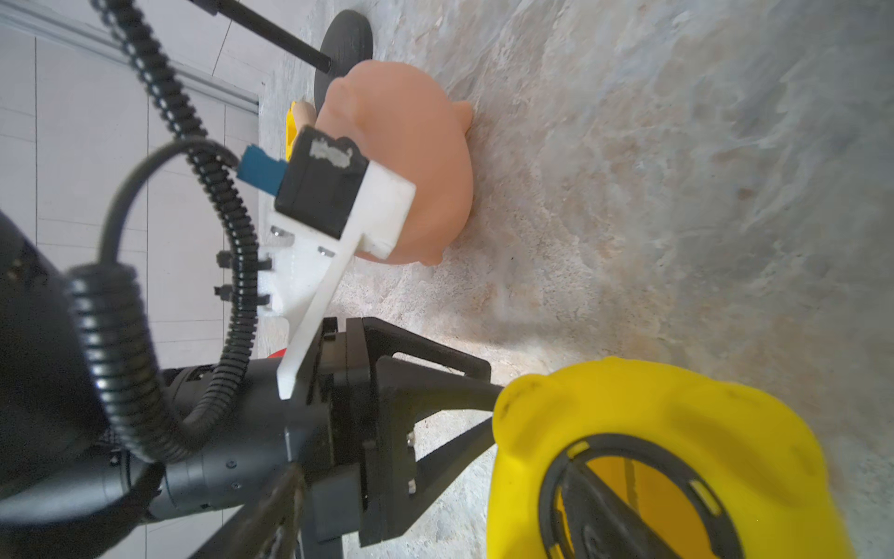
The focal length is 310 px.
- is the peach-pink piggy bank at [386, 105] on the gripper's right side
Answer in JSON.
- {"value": false}
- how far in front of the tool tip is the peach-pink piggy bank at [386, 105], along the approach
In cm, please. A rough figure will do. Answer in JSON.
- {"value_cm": 13}
